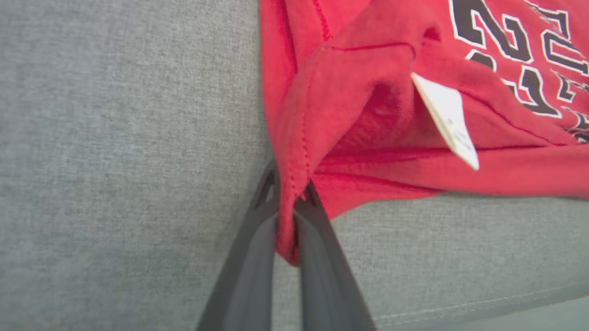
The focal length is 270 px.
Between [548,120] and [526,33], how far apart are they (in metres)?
0.071

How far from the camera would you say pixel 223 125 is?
4.28 inches

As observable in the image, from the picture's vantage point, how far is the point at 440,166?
0.144 meters

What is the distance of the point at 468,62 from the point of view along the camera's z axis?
14.2 cm

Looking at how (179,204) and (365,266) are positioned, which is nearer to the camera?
(179,204)

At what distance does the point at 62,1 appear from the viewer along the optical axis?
0.090m

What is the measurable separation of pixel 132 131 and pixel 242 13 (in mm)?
71

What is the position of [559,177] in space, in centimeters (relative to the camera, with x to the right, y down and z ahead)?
(17.8, 0.8, 18.4)

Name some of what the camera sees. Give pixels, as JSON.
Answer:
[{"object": "red hem", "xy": [287, 204]}]

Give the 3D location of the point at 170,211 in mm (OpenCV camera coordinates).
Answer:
(-48, 18, 100)

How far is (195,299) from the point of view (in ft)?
0.345

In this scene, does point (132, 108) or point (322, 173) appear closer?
point (132, 108)

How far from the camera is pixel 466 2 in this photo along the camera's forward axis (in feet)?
0.582

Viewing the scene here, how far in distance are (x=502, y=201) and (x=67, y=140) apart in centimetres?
22.6

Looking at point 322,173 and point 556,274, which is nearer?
point 322,173

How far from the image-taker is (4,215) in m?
0.081

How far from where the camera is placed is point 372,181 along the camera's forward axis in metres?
0.135

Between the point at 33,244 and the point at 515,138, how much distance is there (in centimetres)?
24.5
